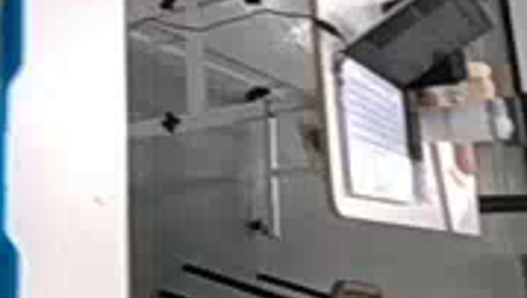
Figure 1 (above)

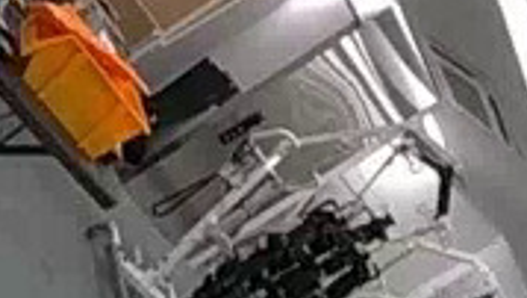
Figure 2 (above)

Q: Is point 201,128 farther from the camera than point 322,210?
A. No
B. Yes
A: B
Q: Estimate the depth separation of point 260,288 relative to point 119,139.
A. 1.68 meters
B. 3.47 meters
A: A
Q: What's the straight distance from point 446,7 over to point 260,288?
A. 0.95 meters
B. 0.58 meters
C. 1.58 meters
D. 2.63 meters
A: D
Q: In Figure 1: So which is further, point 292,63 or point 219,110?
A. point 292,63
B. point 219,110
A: A
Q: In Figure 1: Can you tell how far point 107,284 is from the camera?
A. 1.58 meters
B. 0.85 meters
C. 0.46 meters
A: C
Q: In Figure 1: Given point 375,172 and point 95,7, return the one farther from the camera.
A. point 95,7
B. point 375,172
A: B
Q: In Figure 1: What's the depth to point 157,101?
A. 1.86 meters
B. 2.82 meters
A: A
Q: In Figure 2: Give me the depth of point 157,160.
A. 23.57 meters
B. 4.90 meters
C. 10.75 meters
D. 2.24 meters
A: B
